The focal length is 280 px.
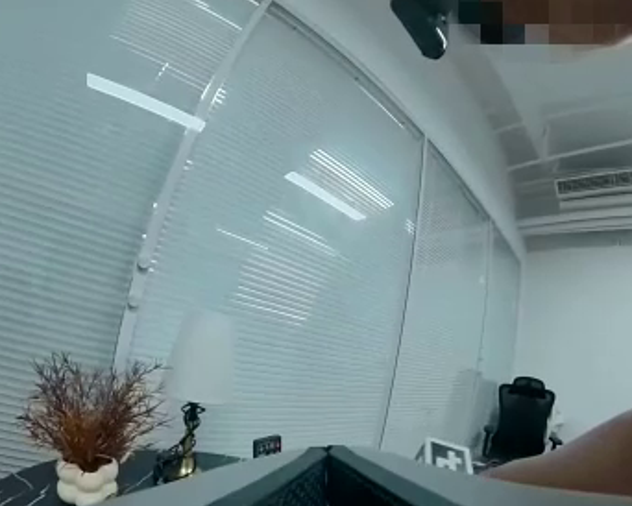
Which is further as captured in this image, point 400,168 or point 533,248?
point 533,248

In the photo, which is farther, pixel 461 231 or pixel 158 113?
pixel 461 231

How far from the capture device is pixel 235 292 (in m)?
0.786

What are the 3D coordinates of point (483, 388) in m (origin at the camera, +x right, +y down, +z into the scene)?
(1.372, 1.051, 1.855)

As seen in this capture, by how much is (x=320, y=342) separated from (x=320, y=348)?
0.066 feet

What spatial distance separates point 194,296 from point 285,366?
362 millimetres

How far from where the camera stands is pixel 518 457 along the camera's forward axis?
1.620 meters

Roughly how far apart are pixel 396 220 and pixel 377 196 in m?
0.156

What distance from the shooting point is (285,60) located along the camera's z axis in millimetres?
1034

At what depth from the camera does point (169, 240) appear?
27.41 inches

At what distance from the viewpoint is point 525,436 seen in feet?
5.512

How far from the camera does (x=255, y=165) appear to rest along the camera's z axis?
89.1cm

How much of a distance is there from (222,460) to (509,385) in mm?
2581

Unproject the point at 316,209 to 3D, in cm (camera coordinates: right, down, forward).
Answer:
(0.3, -15.7, 101.7)

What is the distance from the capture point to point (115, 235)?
0.618 metres

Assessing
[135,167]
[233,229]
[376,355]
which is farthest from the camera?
[376,355]

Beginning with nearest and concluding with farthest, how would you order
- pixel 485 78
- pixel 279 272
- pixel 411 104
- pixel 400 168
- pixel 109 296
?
1. pixel 109 296
2. pixel 279 272
3. pixel 400 168
4. pixel 411 104
5. pixel 485 78

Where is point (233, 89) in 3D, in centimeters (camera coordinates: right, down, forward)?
(-26.7, -54.7, 88.0)

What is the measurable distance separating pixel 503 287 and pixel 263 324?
2.407 m

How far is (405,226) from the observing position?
1.349 meters

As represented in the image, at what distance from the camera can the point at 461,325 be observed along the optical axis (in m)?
1.642

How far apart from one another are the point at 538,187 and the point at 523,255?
83.4cm

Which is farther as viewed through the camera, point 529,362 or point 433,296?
point 529,362
